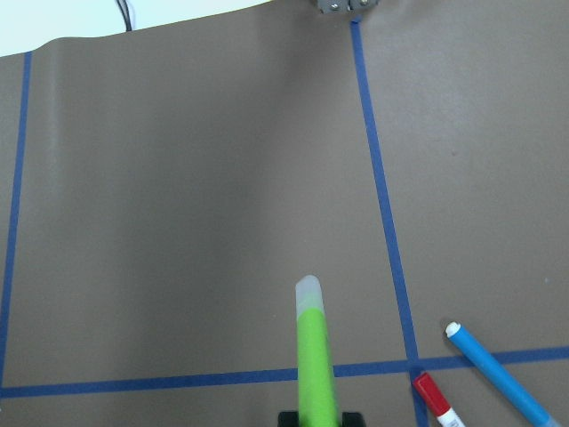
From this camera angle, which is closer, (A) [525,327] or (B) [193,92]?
(A) [525,327]

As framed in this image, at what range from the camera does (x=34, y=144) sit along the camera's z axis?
1.549ft

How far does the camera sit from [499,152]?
39.7 cm

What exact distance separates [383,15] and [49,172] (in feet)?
1.35

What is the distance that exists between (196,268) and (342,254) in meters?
0.14

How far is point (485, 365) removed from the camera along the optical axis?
0.34 m

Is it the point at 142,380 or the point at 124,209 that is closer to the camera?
the point at 142,380

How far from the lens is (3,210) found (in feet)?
1.49

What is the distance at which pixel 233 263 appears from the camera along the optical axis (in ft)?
1.33

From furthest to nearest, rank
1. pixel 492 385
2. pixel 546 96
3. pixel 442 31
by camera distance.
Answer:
pixel 442 31 > pixel 546 96 > pixel 492 385

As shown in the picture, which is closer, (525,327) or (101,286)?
(525,327)

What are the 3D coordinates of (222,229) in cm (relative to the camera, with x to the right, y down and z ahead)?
(-6.3, 1.8, 41.5)

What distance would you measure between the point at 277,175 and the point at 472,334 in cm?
23.3

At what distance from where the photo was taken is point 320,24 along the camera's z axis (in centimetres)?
46.1

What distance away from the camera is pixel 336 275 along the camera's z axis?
0.39 meters

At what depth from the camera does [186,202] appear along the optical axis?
428mm

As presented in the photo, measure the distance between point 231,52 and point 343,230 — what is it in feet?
0.80

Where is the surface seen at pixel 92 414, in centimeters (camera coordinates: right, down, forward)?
(-18.0, 19.0, 38.4)

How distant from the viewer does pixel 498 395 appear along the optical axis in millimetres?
344

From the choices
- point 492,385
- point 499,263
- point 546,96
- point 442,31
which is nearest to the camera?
point 492,385

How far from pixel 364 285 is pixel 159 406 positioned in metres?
0.22

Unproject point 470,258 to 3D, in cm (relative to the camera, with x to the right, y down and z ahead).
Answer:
(17.0, 4.2, 37.5)
